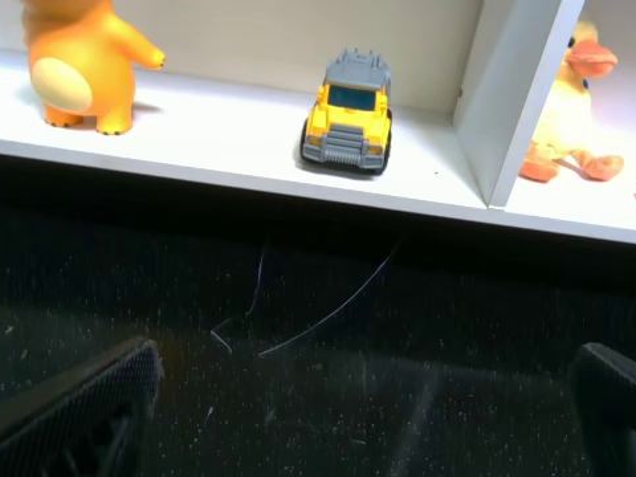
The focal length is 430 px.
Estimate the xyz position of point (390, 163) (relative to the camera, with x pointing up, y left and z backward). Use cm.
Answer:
(6.0, -5.9, -34.4)

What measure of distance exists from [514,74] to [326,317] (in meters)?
0.218

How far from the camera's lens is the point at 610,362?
3.12 inches

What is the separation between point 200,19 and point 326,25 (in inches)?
4.99

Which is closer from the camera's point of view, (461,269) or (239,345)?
(239,345)

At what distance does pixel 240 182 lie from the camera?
0.996 feet

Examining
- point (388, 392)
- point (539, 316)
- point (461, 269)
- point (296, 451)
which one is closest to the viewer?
point (296, 451)

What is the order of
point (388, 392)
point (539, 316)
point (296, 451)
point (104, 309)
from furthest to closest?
point (539, 316), point (104, 309), point (388, 392), point (296, 451)

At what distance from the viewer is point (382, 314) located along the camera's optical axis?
33.3 centimetres

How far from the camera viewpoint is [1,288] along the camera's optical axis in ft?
1.037

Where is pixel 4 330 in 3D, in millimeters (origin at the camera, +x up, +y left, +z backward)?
(-59, 201, -285)

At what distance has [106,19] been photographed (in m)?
0.303

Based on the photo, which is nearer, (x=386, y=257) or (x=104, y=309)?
(x=104, y=309)

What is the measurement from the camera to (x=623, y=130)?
1.319 ft

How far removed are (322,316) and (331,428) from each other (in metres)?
0.092

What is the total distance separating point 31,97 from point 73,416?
0.386 m

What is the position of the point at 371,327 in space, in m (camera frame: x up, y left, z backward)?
(-0.067, -0.041, -0.321)

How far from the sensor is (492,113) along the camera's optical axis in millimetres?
327

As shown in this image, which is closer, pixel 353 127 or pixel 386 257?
pixel 353 127

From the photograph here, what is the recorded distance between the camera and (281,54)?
17.61 inches

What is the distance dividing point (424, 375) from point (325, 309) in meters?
0.089

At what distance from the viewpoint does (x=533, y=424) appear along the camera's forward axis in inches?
10.40

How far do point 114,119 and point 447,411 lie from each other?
0.312 metres
